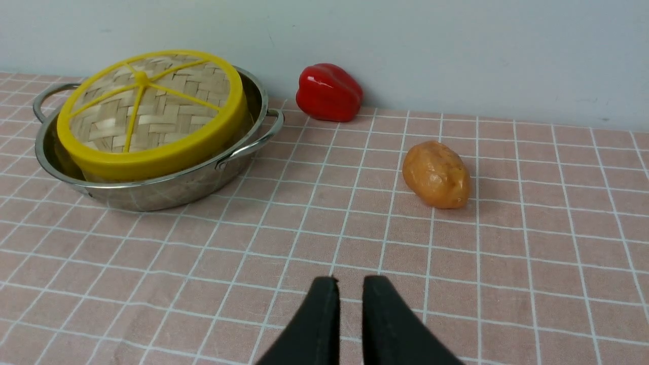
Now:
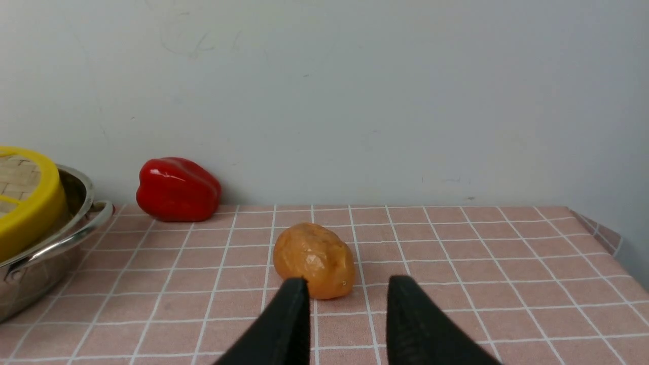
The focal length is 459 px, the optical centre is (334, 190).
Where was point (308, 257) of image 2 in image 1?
[431, 176]
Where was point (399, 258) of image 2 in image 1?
[515, 177]
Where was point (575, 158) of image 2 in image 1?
out of view
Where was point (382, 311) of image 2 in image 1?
[490, 225]
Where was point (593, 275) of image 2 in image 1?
out of view
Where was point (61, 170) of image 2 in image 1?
[241, 75]
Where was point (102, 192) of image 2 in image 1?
[268, 88]
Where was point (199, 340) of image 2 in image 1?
[343, 226]
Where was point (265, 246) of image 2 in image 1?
[397, 152]
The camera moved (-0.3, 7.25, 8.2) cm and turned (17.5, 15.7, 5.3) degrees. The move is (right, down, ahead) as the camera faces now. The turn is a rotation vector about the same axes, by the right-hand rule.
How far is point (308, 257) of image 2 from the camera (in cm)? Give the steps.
In image 1: (431, 176)
Lens distortion: small
With the camera's turn undone = (431, 176) rotated by (-17.5, -15.7, -5.3) degrees = (309, 316)
Disparity in y = 316 − 257 = 59 px
Pixels from centre = 316 − 190 = 126 px
Depth = (focal length × move down − pixels from centre × move ahead) ÷ disparity = (459 × 7.25 − 126 × 8.2) ÷ 59 = (3327.75 − 1033.2) ÷ 59 = 2294.55 ÷ 59 = 38.9 cm
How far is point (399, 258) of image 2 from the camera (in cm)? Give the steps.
In image 1: (515, 177)
Lens distortion: small
With the camera's turn undone = (515, 177) rotated by (-17.5, -15.7, -5.3) degrees = (388, 307)
Disparity in y = 307 − 258 = 49 px
Pixels from centre = 307 − 190 = 117 px
Depth = (focal length × move down − pixels from centre × move ahead) ÷ disparity = (459 × 7.25 − 117 × 8.2) ÷ 49 = (3327.75 − 959.4) ÷ 49 = 2368.35 ÷ 49 = 48.3 cm
